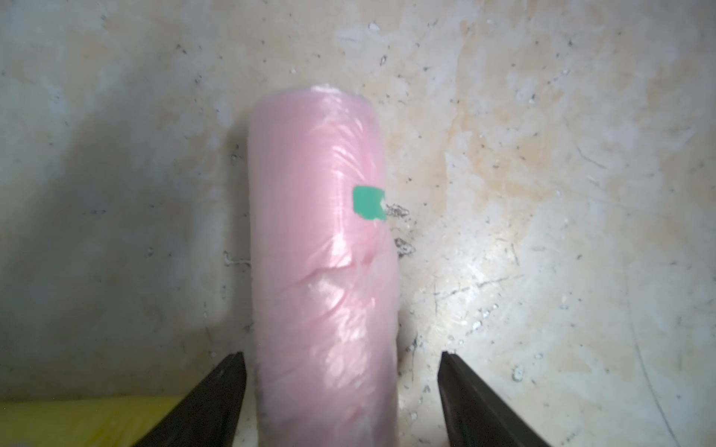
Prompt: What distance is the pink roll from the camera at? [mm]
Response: It's about 76 millimetres away.

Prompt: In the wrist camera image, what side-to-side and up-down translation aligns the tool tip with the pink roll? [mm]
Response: Move 7 millimetres to the left and 45 millimetres up to align with the pink roll.

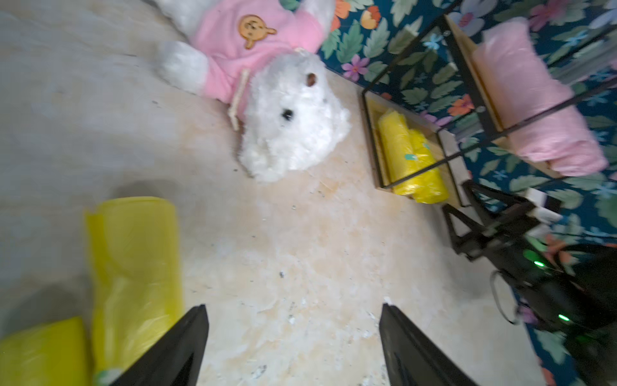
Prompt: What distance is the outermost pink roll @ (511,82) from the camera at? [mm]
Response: It's about 255 millimetres away.

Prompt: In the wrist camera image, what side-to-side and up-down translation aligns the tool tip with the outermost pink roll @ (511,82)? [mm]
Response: Move 253 millimetres to the right and 84 millimetres up to align with the outermost pink roll @ (511,82).

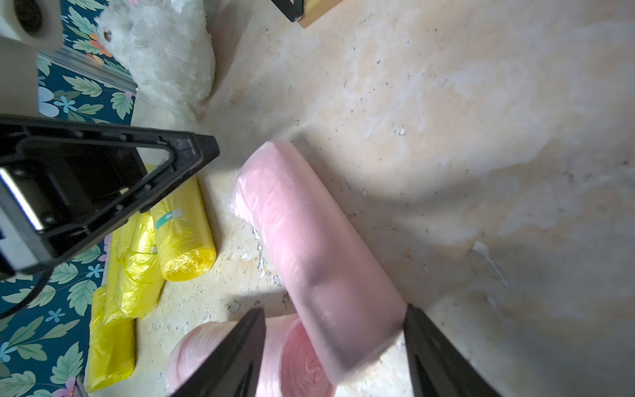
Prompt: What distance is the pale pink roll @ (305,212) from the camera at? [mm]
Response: It's about 122 millimetres away.

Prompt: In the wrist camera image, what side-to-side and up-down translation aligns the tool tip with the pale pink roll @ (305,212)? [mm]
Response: Move 18 millimetres to the left and 24 millimetres up to align with the pale pink roll @ (305,212).

